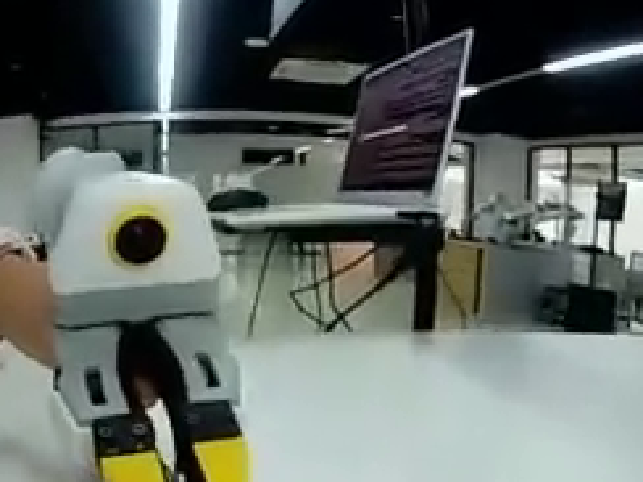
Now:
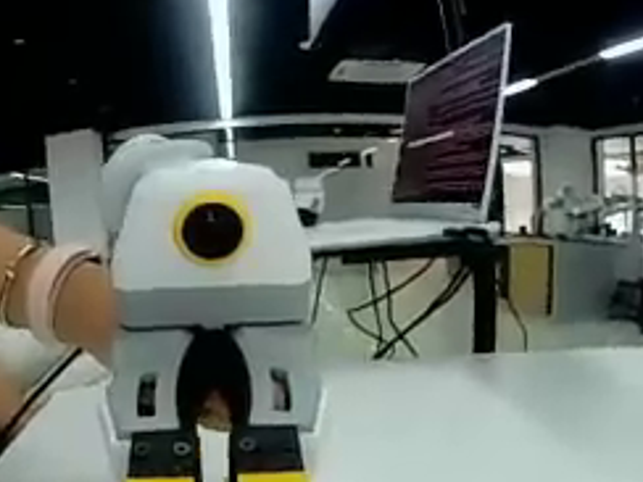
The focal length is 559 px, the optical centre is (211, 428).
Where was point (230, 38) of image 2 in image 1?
[178, 33]
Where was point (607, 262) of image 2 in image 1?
[535, 267]
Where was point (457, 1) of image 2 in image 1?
[419, 5]
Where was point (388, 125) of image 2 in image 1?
[325, 124]
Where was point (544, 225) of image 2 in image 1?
[474, 228]
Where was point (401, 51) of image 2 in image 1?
[346, 53]
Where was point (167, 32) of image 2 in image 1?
[116, 22]
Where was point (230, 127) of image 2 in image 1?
[167, 119]
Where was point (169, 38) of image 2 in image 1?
[118, 27]
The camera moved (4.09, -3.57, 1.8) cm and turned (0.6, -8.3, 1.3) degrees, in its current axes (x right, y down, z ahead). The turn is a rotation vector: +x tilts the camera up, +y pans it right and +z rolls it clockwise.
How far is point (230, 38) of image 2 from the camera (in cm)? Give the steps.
Match in image 1: (178, 33)
Lens distortion: too large to triangulate
Estimated depth ≈ 369.1 cm
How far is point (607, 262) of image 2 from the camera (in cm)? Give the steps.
Match in image 1: (535, 267)
Lens distortion: too large to triangulate
Estimated depth ≈ 392.4 cm
